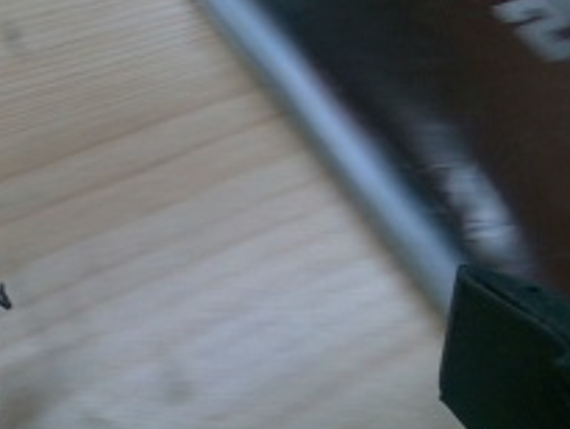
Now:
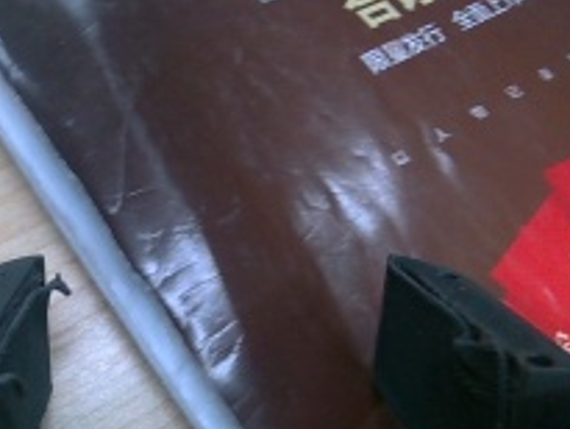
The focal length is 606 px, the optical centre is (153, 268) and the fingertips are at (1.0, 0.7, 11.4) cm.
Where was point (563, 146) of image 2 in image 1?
out of view
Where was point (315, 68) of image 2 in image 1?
out of view
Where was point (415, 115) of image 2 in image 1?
out of view
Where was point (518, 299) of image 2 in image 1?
out of view
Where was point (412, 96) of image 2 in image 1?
out of view
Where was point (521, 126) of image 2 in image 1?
out of view
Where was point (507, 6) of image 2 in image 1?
out of view
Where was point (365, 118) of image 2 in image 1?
out of view
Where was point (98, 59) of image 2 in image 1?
[418, 108]
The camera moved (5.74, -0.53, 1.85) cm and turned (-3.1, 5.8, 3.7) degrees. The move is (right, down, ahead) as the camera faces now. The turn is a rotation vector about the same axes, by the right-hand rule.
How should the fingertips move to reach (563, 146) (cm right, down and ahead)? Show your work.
Same point in image 1: out of view, so can't triangulate
Depth ~ 13.7 cm
Right of the camera = (x - centre x) * depth / focal length = (563 - 153) * 13.7 / 606 = 9.3 cm
Down from the camera = (y - centre y) * depth / focal length = (146 - 268) * 13.7 / 606 = -2.8 cm
Offset = (right, down, depth) - fingertips = (9.3, -2.8, 13.7) - (1.0, 0.7, 11.4) = (8.3, -3.5, 2.3) cm
Between the fingers? no
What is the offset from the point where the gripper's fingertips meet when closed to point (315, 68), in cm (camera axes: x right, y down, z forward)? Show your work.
Same point in image 1: out of view, so can't triangulate
Depth ~ 13.1 cm
Right of the camera = (x - centre x) * depth / focal length = (315 - 153) * 13.1 / 606 = 3.5 cm
Down from the camera = (y - centre y) * depth / focal length = (68 - 268) * 13.1 / 606 = -4.3 cm
Offset = (right, down, depth) - fingertips = (3.5, -4.3, 13.1) - (1.0, 0.7, 11.4) = (2.5, -5.0, 1.7) cm
Between the fingers? no
